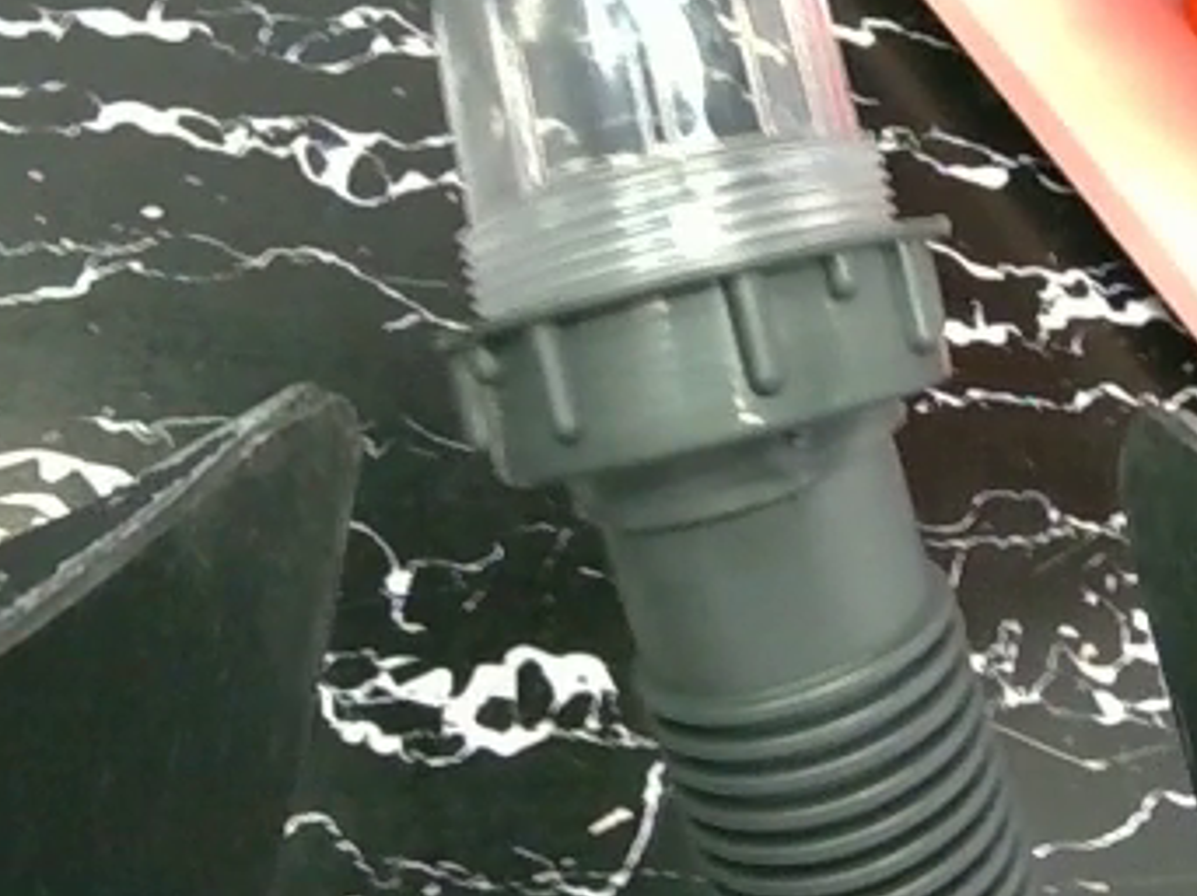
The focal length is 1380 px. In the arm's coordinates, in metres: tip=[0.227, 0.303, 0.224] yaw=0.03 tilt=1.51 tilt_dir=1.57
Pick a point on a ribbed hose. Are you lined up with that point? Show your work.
Ribbed hose: at (848, 806)
Going straight down, the gripper lands at: (709, 449)
Error right in the picture ≈ 0.029 m
Error up in the picture ≈ -0.029 m
Picture right, in the arm's axes = (cos(yaw), sin(yaw)) = (cos(0.03), sin(0.03)) = (1.000, 0.030)
Picture up, in the arm's axes = (-sin(yaw), cos(yaw)) = (-0.030, 1.000)
Move = error right × picture right + error up × picture up = 0.029 × (1.000, 0.030) + (-0.029) × (-0.030, 1.000) = (0.030, -0.028) m
New position = tip + move = (0.227, 0.303) + (0.030, -0.028) = (0.257, 0.275) m
Distance to move = √(0.030² + (-0.028)²) = 0.041 m
Lined up (within 0.02 m)? 0.041 ≥ 0.02, so no
